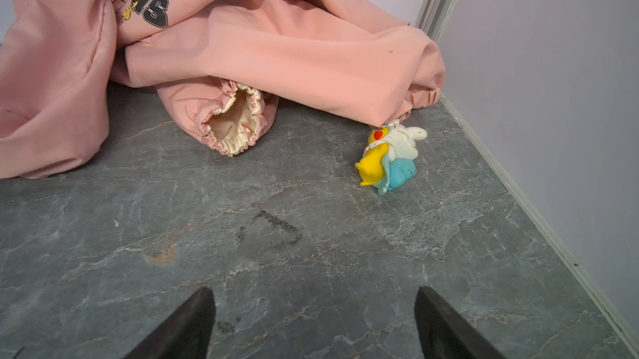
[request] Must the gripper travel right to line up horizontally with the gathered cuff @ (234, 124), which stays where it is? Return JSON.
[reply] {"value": false}
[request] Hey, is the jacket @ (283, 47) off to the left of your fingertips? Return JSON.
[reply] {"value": true}
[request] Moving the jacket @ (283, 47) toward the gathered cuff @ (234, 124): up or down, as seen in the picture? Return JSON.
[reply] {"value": "down"}
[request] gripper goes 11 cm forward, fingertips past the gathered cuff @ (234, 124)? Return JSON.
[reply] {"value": false}
